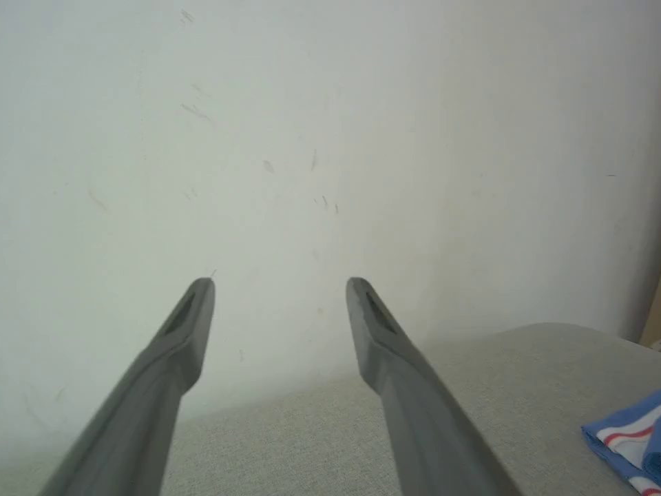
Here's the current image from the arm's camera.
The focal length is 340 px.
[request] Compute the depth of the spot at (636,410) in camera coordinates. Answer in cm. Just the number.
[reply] 34
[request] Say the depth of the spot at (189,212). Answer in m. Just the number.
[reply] 0.40
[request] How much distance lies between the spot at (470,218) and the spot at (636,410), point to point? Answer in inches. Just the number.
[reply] 13
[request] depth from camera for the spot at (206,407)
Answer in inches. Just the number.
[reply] 18
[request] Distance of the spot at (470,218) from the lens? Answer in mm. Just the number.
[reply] 598
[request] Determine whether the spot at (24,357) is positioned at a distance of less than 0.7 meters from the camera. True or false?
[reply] true
